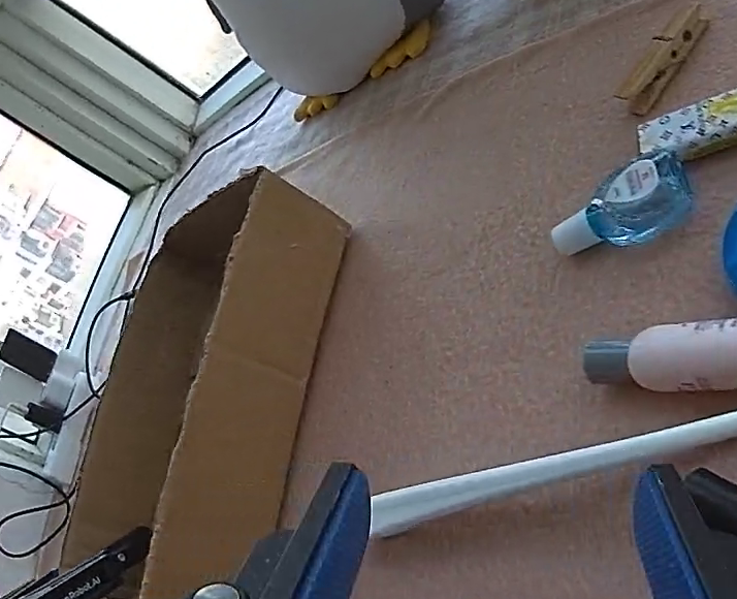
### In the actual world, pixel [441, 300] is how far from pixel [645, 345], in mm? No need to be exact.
120

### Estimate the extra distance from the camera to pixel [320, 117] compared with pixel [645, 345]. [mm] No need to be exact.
337

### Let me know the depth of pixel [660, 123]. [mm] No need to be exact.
218

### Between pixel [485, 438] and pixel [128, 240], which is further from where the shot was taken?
pixel [128, 240]

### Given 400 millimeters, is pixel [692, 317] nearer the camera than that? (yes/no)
Yes.

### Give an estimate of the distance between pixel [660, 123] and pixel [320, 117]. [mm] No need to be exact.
340

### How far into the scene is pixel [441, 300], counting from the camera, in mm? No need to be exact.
285

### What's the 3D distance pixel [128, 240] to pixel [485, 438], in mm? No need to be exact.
687

